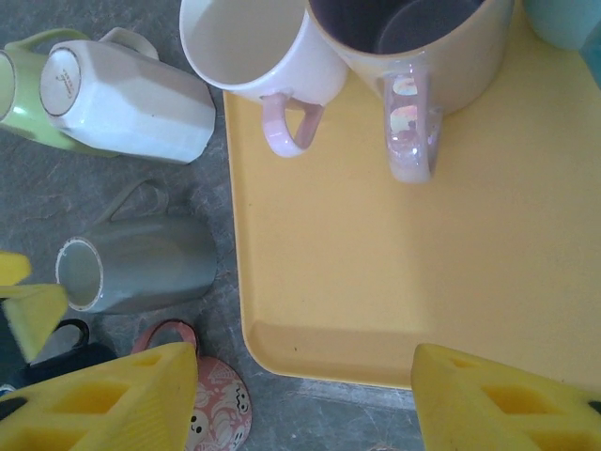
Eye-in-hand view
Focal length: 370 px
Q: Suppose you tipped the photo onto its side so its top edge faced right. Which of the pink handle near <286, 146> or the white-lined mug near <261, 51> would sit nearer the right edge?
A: The white-lined mug.
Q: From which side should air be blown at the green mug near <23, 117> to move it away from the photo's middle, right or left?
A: Right.
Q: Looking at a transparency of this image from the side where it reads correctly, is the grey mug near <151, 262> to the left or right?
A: Left.
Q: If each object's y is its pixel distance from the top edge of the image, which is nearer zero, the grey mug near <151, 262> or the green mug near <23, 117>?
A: The green mug.
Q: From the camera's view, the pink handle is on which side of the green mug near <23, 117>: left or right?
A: Right.
